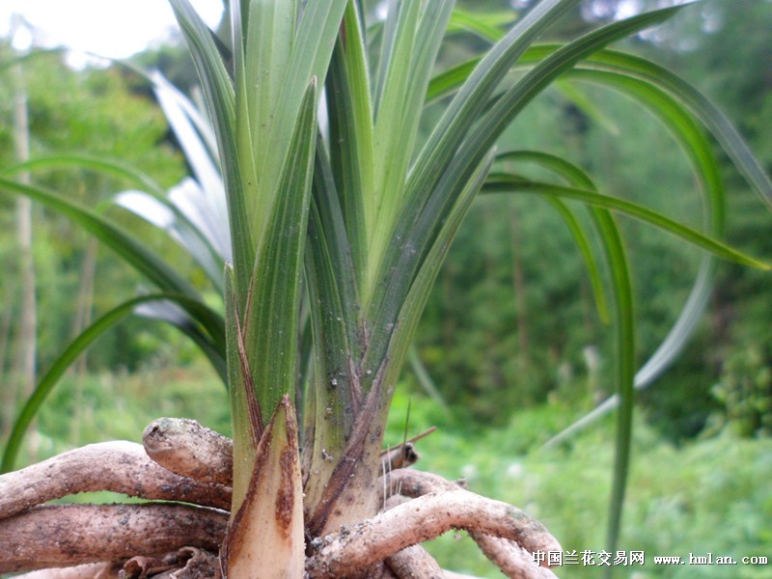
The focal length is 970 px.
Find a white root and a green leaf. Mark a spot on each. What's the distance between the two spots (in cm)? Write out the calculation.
White root: pixel (190, 450), depth ≈ 15.9 cm
Green leaf: pixel (329, 335), depth ≈ 17.1 cm
Difference across the image ≈ 2.9 cm
Depth difference = 17.1 - 15.9 = 1.2 cm
Straight-line distance = sqrt(difference across the image^2 + depth difference^2) = sqrt(2.9^2 + 1.2^2) = 3.1 cm
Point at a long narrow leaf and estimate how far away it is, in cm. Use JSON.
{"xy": [281, 271], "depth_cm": 15.6}
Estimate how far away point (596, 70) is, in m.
0.200
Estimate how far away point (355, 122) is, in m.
0.178
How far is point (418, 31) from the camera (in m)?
0.185
